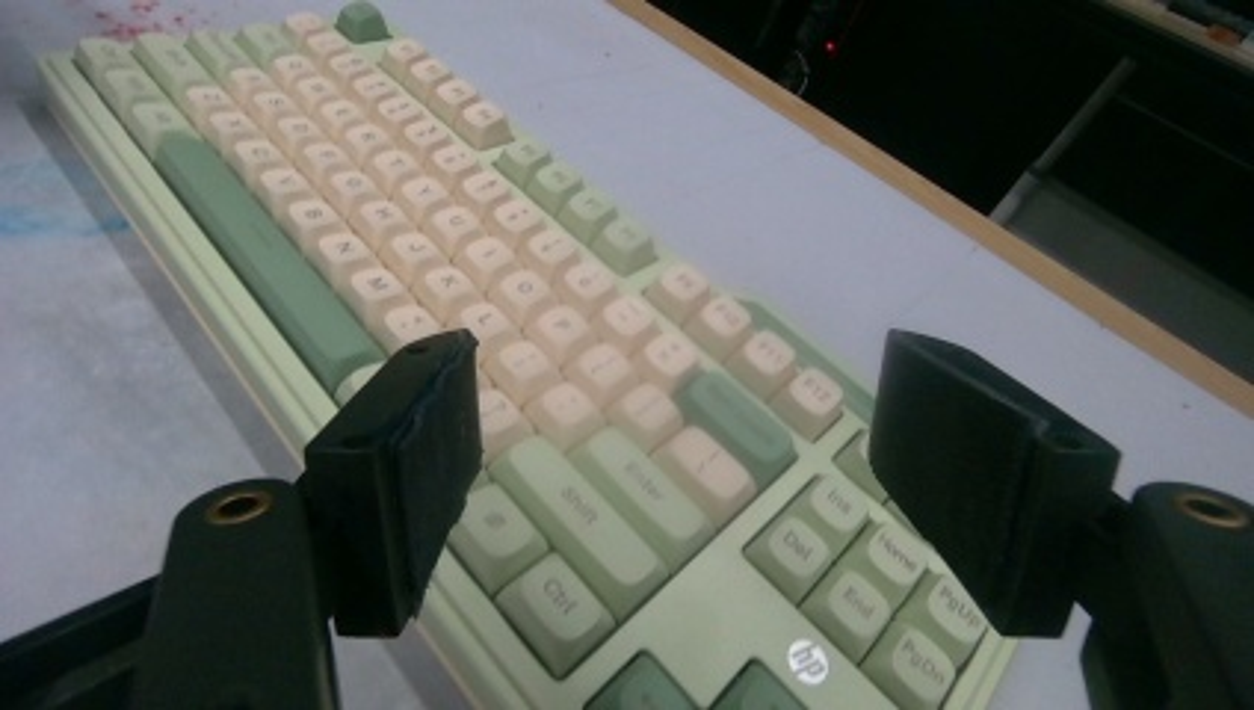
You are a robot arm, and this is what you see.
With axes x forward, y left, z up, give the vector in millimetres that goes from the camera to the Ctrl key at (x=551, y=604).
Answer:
(142, 16, -55)
